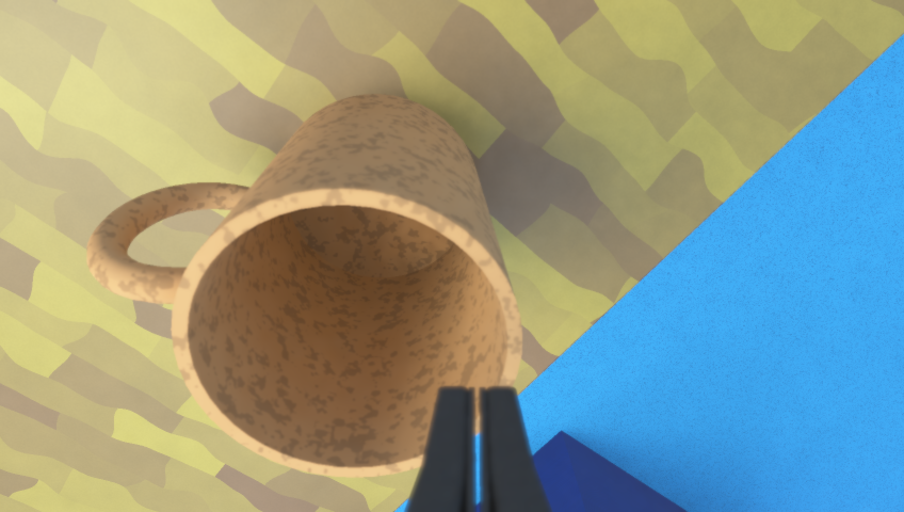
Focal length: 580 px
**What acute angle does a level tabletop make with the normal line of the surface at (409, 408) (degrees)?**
1

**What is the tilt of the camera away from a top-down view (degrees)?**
27

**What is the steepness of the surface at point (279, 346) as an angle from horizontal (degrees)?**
90

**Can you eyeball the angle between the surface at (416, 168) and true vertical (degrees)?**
1

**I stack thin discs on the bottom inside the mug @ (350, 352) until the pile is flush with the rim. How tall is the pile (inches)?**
4.2

